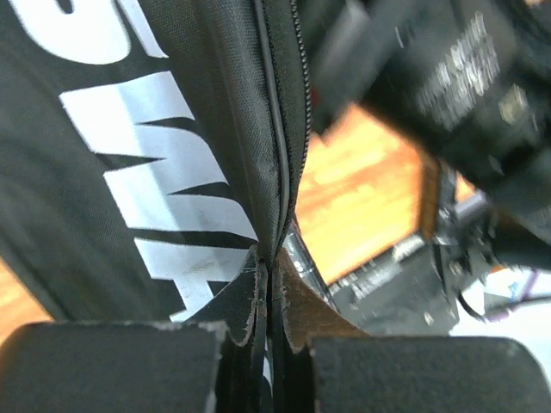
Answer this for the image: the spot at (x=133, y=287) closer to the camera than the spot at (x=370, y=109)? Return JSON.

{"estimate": false}

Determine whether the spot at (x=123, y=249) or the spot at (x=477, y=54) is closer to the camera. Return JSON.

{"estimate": "spot at (x=477, y=54)"}

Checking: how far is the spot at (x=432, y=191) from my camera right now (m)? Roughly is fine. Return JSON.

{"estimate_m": 0.32}

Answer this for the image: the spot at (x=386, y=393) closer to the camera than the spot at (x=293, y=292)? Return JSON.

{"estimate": true}

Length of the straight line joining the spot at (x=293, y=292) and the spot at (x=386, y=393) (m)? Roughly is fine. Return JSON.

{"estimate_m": 0.07}

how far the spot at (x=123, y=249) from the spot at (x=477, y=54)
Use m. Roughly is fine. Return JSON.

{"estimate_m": 0.16}

